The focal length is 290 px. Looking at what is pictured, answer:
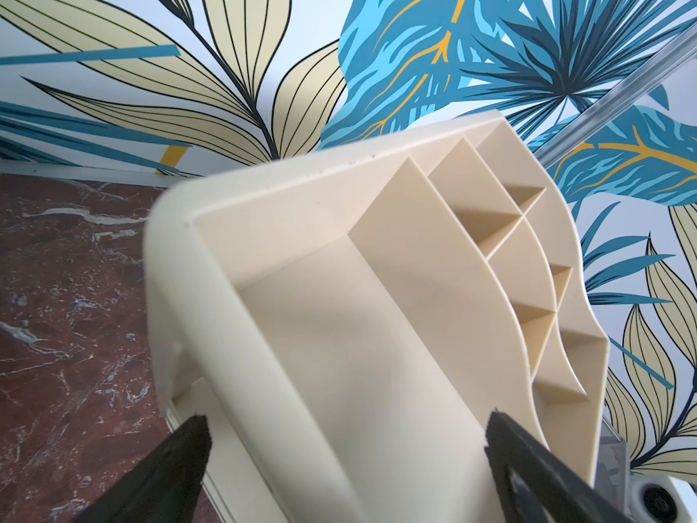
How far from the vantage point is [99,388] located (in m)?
0.252

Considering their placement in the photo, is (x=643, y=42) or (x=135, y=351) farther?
(x=643, y=42)

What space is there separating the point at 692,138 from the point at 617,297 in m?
0.264

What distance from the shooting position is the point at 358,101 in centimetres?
38.7

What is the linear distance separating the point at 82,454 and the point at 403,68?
48.3 centimetres

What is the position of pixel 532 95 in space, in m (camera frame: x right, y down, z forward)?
(0.303, -0.257, 0.481)

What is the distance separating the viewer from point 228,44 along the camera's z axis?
28.3cm

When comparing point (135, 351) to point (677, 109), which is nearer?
point (135, 351)

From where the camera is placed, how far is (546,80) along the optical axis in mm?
463

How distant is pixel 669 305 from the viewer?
495 millimetres

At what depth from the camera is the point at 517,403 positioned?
12.4 cm

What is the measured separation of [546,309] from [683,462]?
63.6 centimetres

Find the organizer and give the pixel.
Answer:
(337, 280)

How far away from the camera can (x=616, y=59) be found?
18.48 inches

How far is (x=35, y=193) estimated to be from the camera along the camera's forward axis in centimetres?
29.0

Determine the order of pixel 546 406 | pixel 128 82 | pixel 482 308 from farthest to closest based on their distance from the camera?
pixel 128 82 → pixel 546 406 → pixel 482 308

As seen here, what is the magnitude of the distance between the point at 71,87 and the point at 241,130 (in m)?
0.157

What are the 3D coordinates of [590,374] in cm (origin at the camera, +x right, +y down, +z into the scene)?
(14.3, 6.2, 17.3)
